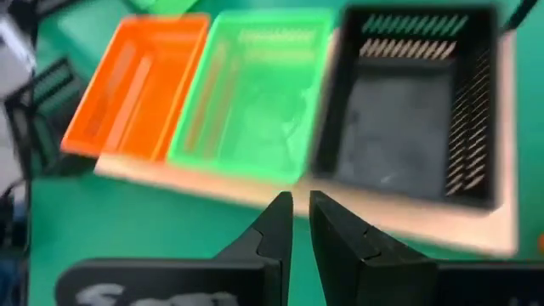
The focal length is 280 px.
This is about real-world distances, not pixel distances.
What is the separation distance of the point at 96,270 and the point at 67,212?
0.403m

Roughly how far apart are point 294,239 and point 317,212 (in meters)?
0.191

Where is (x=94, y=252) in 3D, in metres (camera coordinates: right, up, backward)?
(-0.210, -0.114, -0.324)

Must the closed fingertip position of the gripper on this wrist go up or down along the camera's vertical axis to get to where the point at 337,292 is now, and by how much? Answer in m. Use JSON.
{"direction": "down", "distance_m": 0.019}

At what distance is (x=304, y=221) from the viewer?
0.898 feet

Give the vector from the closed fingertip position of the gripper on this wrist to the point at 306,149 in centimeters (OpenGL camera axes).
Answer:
(1.5, 2.4, -10.2)

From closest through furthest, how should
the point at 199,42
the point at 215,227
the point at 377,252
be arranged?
the point at 377,252 < the point at 199,42 < the point at 215,227

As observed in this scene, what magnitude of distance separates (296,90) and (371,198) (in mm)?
121

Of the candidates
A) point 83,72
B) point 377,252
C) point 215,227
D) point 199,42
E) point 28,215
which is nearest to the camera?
point 377,252

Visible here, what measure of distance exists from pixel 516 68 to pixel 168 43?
360mm

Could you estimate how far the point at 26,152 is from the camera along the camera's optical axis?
0.341 meters

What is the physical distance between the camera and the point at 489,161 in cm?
17.4

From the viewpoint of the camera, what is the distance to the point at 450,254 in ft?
0.766

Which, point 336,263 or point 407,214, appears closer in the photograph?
point 336,263

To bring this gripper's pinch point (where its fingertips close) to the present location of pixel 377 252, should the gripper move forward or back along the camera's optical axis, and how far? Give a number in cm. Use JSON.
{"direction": "back", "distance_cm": 4.9}

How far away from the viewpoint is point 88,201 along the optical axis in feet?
1.149

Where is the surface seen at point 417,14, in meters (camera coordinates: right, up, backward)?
(0.110, 0.108, -0.208)

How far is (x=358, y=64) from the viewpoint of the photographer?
0.264 metres

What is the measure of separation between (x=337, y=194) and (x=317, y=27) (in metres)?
0.139

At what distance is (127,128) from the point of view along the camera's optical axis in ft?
1.035

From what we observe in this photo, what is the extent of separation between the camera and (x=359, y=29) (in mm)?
234

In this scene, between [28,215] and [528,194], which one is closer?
[528,194]

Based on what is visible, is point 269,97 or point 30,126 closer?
point 269,97

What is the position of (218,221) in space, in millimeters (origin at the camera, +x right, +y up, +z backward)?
(-58, -71, -298)

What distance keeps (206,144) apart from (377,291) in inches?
8.97

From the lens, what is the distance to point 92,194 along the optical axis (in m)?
0.352

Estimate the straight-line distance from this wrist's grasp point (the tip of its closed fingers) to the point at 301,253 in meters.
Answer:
0.174
